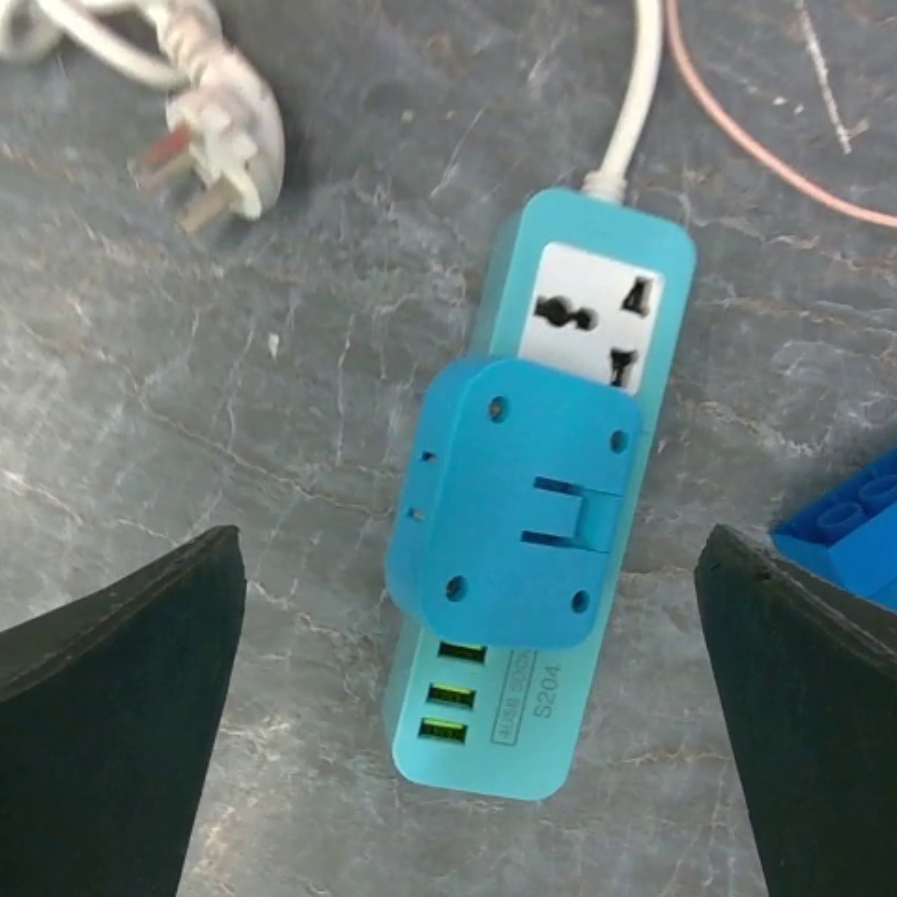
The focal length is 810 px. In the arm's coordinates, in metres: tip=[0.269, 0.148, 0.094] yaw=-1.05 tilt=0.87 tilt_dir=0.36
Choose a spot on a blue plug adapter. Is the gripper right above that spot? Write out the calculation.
Blue plug adapter: at (518, 475)
Going straight down, the gripper lands at: (450, 525)
Error right in the image ≈ 0.016 m
Error up in the image ≈ 0.010 m
Image right, in the arm's axes = (cos(yaw), sin(yaw)) = (cos(-1.05), sin(-1.05)) = (0.498, -0.867)
Image up, in the arm's axes = (-sin(yaw), cos(yaw)) = (0.867, 0.498)
Move = error right · image right + error up · image up = 0.016 · (0.498, -0.867) + 0.010 · (0.867, 0.498) = (0.017, -0.009) m
Target = tip + move = (0.269, 0.148) + (0.017, -0.009) = (0.286, 0.139) m
Length of the move = √(0.017² + (-0.009)²) = 0.019 m
Lined up (within 0.02 m)? 0.019 < 0.02, so yes
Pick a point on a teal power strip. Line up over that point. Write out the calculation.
Teal power strip: at (595, 262)
Going straight down, the gripper lands at: (450, 525)
Error right in the image ≈ 0.043 m
Error up in the image ≈ 0.063 m
Image right, in the arm's axes = (cos(yaw), sin(yaw)) = (cos(-1.05), sin(-1.05)) = (0.498, -0.867)
Image up, in the arm's axes = (-sin(yaw), cos(yaw)) = (0.867, 0.498)
Move = error right · image right + error up · image up = 0.043 · (0.498, -0.867) + 0.063 · (0.867, 0.498) = (0.076, -0.006) m
Target = tip + move = (0.269, 0.148) + (0.076, -0.006) = (0.345, 0.142) m
Length of the move = √(0.076² + (-0.006)²) = 0.076 m
Lined up before the move (within 0.02 m)? 0.076 ≥ 0.02, so no
